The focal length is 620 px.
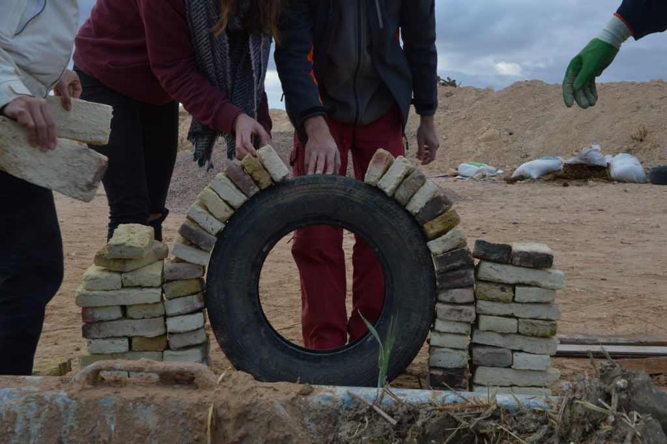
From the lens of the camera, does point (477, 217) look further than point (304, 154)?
Yes

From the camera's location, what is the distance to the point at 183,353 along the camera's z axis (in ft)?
9.55

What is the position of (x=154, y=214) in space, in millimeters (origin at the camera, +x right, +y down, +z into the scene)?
(-1059, -46, 3699)

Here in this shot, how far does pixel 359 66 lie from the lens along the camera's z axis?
10.4 ft

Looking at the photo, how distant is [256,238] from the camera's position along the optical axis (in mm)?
2807

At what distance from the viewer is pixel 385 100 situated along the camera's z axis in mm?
3322

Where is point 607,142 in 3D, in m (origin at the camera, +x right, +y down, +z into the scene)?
(7.15, -2.08, 16.31)

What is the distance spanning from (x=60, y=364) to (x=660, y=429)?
268cm

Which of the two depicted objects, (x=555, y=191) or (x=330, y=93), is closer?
(x=330, y=93)

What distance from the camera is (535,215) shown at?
29.5ft

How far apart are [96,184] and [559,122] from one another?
58.5ft

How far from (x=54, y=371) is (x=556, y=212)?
7714 mm

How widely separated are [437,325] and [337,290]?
26.5 inches

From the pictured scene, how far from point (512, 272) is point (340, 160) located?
101cm

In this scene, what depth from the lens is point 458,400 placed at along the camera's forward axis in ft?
6.91

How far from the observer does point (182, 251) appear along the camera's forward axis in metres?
2.87

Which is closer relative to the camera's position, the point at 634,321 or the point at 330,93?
the point at 330,93

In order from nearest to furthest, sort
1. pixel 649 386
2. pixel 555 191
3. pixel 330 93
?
pixel 649 386, pixel 330 93, pixel 555 191

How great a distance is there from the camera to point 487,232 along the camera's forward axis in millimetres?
7664

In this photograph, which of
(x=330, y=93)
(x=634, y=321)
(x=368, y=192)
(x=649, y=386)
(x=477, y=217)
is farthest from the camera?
(x=477, y=217)

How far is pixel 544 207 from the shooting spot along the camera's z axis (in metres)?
9.74

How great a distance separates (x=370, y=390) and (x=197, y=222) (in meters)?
1.18

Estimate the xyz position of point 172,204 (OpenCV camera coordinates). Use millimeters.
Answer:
(-2860, -312, 11078)
